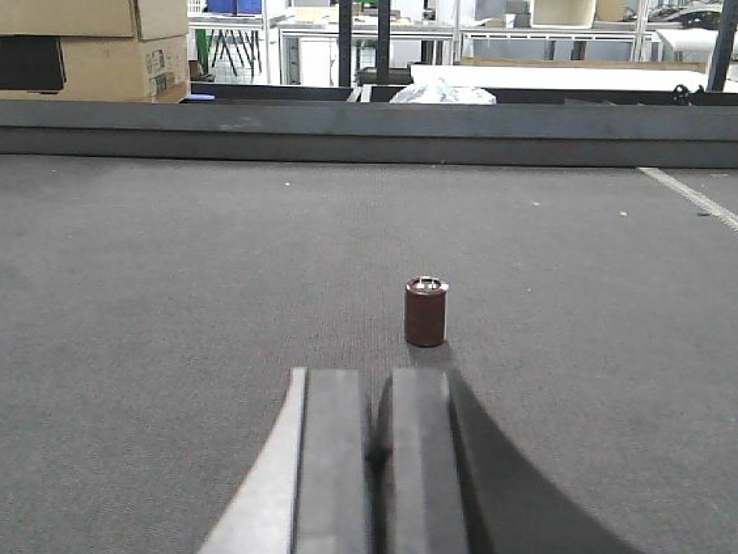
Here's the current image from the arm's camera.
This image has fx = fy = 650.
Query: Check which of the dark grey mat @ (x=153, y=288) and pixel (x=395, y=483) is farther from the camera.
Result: The dark grey mat @ (x=153, y=288) is the more distant one.
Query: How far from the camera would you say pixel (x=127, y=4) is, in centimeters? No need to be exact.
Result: Its depth is about 86 centimeters.
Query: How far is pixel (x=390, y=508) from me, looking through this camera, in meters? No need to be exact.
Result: About 0.08 meters from the camera.
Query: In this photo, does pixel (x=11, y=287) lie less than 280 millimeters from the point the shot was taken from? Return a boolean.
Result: false
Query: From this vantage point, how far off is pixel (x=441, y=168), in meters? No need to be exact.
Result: About 0.89 meters.
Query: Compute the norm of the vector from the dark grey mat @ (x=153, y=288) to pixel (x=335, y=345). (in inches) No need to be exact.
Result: Looks like 7 inches.
